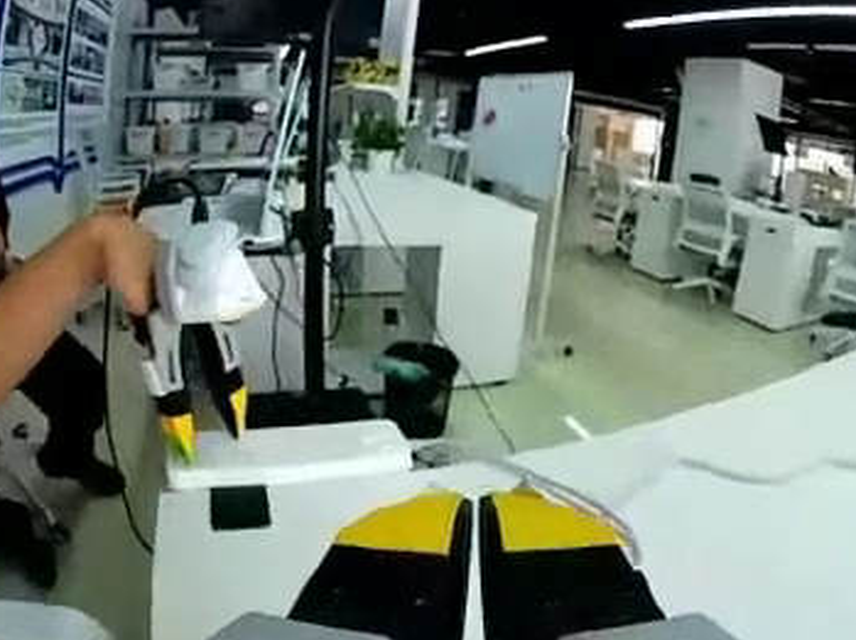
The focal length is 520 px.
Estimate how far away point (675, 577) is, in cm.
32.5
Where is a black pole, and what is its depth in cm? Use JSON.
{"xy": [315, 214], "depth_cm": 82.9}
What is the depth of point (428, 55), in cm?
518.8
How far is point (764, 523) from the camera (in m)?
0.380
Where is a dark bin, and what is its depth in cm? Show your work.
Pixel: (413, 393)
Opposite edges: (386, 389), (450, 389)
Size in pixels = 450 − 386 = 64 px
Real size ≈ 21.6 cm
Depth = focal length × real size / size in pixels = 520 × 21.6 / 64 = 175.5 cm
